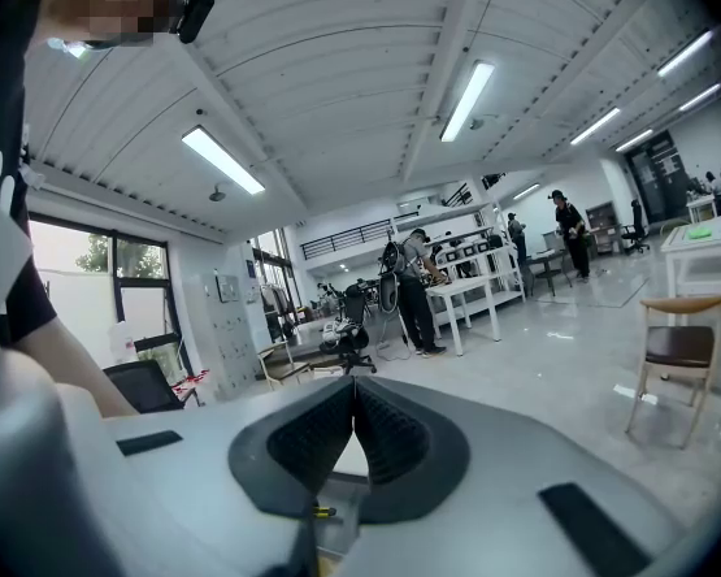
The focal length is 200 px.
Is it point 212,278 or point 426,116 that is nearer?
point 426,116

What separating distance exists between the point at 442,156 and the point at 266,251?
4.190 m

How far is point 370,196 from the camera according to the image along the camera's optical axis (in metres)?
3.552

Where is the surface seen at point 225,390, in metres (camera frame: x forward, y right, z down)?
(2.391, -2.006, 1.548)

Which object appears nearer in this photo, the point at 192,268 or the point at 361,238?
the point at 192,268

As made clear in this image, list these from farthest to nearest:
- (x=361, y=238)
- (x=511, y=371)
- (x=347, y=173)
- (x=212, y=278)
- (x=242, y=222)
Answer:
(x=361, y=238) → (x=242, y=222) → (x=347, y=173) → (x=212, y=278) → (x=511, y=371)

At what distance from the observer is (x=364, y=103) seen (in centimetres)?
167.7

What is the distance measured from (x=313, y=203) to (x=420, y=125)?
7.608 ft

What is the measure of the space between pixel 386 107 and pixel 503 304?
12.021ft

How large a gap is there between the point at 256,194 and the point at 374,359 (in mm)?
3202

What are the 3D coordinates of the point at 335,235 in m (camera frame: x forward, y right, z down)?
(4.655, -0.597, -1.285)

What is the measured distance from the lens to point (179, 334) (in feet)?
7.848

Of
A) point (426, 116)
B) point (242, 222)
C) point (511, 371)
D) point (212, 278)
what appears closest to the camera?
point (511, 371)

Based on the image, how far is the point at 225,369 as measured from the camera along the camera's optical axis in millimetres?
2401

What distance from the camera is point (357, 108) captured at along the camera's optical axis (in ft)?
5.690

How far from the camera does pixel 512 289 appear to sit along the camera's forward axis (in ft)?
11.002

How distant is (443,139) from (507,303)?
2990mm

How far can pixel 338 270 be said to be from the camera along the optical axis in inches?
198.96

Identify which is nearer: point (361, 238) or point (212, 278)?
point (212, 278)

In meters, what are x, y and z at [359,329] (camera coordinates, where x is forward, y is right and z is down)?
(2.427, -0.014, 0.513)

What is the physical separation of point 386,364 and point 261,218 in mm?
3528

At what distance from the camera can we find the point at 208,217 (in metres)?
2.836

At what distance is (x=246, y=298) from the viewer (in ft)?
11.357
